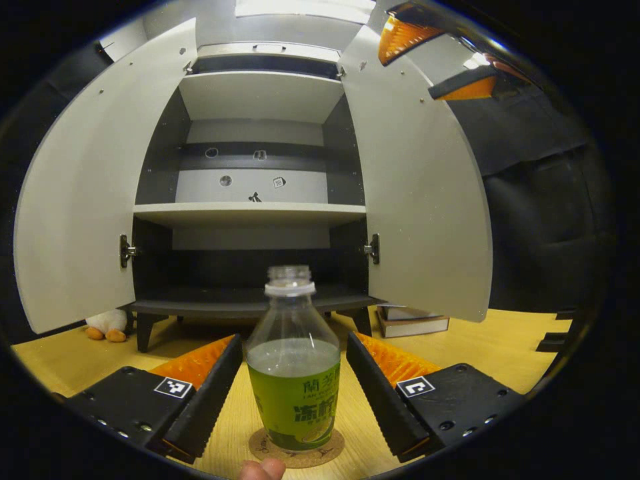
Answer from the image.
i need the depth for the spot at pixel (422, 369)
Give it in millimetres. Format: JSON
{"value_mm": 86}

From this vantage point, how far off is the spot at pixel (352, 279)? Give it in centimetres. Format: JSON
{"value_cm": 47.5}

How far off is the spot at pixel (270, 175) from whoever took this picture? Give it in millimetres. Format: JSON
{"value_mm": 607}

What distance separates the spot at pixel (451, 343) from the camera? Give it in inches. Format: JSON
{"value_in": 13.3}

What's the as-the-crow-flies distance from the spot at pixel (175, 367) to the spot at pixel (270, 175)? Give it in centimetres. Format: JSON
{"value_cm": 61.4}

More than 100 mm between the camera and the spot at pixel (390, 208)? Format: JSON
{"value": true}

